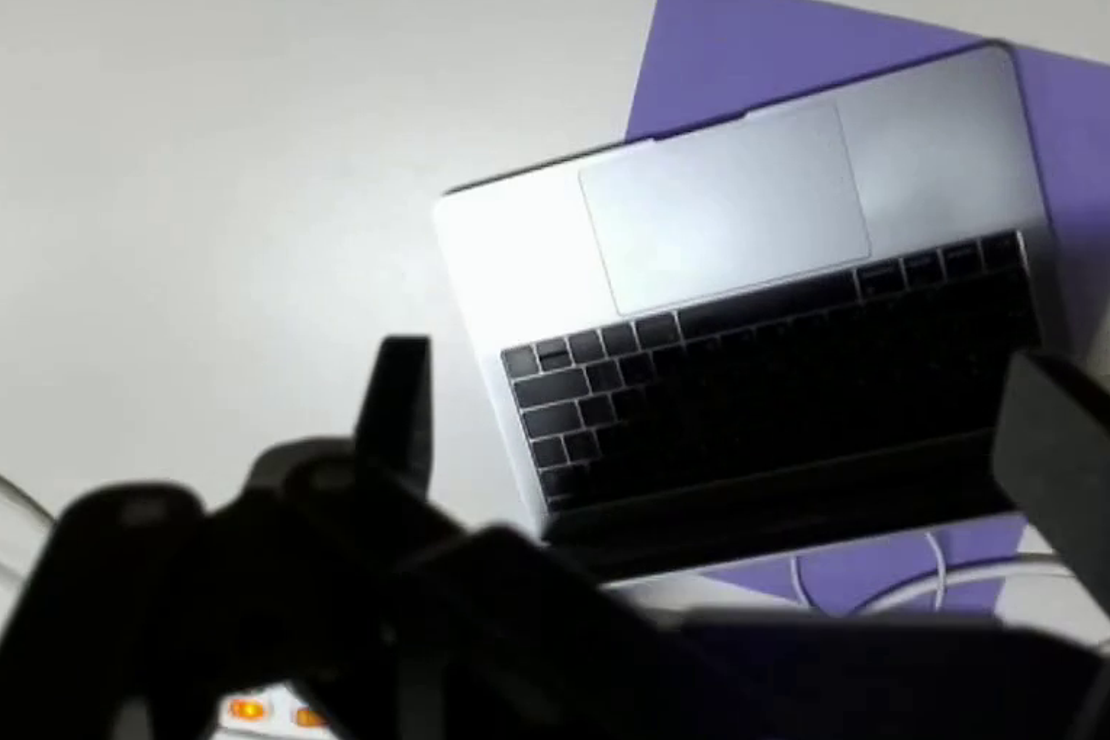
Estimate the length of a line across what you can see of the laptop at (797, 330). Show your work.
Actual span ≈ 30.3 cm
Opposite edges: (495, 414), (1052, 261)
Span in the image = √((1052 - 495)² + (414 - 261)²) = 578 px
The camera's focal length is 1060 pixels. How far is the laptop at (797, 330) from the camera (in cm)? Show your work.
Depth = focal length × actual span / span in the image = 1060 × 30.3 / 578 = 55.6 cm
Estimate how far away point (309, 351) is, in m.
0.629
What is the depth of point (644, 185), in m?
0.564
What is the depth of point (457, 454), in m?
0.627
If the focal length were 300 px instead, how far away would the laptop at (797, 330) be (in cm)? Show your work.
Depth = focal length × actual span / span in the image = 300 × 30.3 / 578 = 15.7 cm
